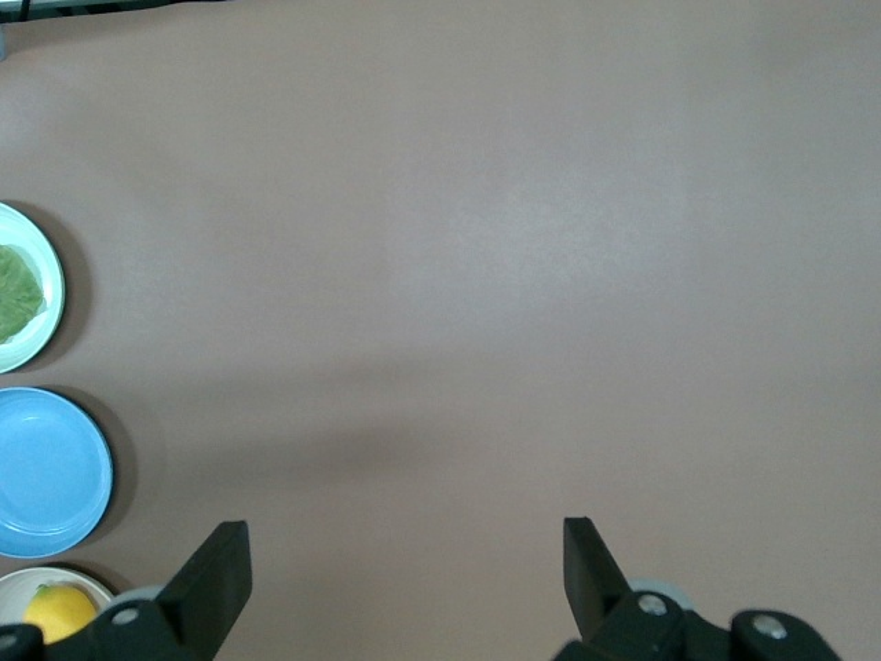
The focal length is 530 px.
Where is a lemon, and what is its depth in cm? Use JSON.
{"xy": [59, 609], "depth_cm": 58.9}
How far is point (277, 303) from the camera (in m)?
0.611
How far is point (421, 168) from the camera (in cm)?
59.7
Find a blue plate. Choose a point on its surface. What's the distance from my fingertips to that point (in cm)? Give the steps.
Where the fingertips would meet: pixel (408, 526), depth ≈ 16.4 cm
Blue plate: pixel (57, 467), depth ≈ 61.6 cm
Ahead = object depth - fingertip depth = 61.6 - 16.4 = 45.2 cm
Right of the fingertips ≈ -44.1 cm
Down from the fingertips ≈ 9.8 cm
Total distance = sqrt(ahead^2 + right^2 + down^2) = sqrt(45.2^2 + (-44.1)^2 + 9.8^2) = 63.9 cm
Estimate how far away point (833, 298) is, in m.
0.592
